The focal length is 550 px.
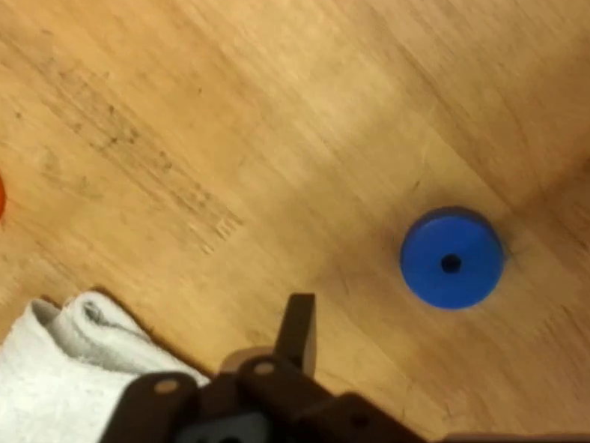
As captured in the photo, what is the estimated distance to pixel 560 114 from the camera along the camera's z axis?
0.183 metres

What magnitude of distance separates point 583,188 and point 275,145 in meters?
0.114

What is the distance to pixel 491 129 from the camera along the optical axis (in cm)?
19.0

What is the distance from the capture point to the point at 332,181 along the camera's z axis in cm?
20.9

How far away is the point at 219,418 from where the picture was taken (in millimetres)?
111

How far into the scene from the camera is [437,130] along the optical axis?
195mm

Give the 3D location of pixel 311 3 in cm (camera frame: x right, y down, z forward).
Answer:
(0.6, -7.6, 19.5)

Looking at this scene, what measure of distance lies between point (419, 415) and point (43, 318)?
0.545 ft

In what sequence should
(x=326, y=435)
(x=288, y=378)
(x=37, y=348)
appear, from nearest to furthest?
(x=326, y=435) < (x=288, y=378) < (x=37, y=348)

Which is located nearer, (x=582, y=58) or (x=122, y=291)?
(x=582, y=58)

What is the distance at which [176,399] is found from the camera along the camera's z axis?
105mm

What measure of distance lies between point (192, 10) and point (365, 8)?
0.205 ft

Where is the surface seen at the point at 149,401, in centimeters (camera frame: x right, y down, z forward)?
(-2.7, 3.3, 10.5)

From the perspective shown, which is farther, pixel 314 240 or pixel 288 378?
pixel 314 240

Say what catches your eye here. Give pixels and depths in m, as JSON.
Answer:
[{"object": "cloth", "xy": [37, 400], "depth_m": 0.249}]

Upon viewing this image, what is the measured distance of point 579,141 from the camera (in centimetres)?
18.3

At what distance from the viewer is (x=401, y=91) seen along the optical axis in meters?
0.194

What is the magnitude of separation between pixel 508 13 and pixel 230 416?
0.503ft
